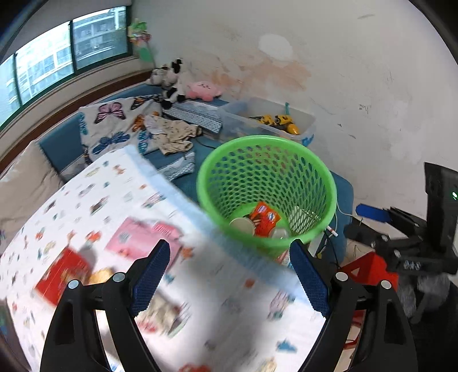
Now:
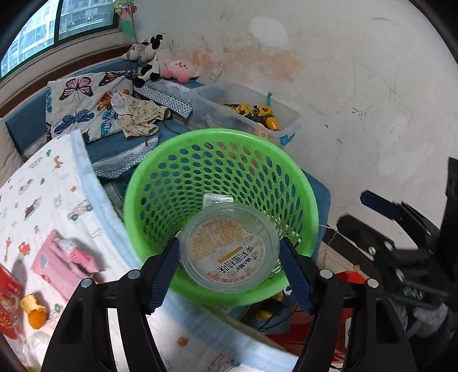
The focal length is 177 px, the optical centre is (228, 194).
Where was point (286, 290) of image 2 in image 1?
hidden
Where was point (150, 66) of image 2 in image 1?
[175, 89]
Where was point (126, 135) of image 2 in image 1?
[163, 152]
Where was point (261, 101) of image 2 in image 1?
[280, 111]
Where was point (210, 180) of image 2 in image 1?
[252, 177]
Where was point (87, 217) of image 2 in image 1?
[161, 204]
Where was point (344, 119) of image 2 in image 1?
[353, 115]
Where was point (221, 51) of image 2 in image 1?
[237, 69]
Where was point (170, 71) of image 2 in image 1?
[194, 92]
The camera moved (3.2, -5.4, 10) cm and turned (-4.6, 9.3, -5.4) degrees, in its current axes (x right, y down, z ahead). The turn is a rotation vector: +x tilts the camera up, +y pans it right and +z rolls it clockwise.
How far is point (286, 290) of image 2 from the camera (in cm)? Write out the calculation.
Match in image 1: hidden, so can't triangulate
Depth: about 43.2 cm
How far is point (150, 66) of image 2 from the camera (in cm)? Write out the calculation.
Match in image 1: (175, 89)
Lens distortion: too large to triangulate
Depth: about 81.1 cm
